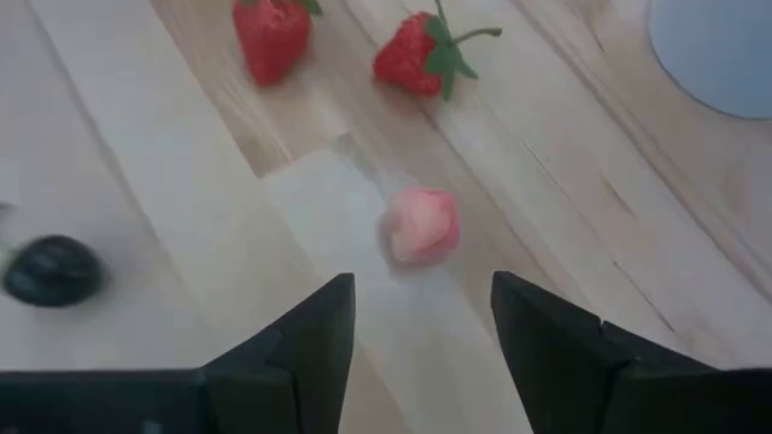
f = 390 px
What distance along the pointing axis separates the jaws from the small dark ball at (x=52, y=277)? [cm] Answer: 1.4cm.
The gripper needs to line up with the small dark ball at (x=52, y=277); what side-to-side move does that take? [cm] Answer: 11.8cm to the left.
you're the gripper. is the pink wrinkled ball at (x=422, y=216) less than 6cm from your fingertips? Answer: Yes.
